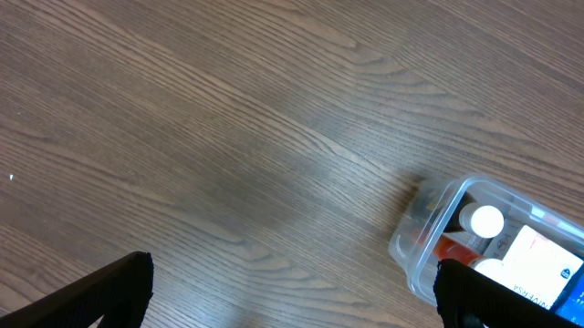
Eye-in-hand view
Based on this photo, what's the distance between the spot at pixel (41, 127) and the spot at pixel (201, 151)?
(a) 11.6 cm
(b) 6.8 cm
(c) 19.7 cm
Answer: c
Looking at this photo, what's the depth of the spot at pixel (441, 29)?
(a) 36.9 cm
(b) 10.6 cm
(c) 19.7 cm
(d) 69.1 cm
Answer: a
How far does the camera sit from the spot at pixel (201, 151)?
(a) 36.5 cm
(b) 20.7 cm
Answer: a
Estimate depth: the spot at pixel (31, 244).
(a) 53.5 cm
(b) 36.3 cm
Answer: b
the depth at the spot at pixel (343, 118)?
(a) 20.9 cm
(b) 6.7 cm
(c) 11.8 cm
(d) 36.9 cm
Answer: d
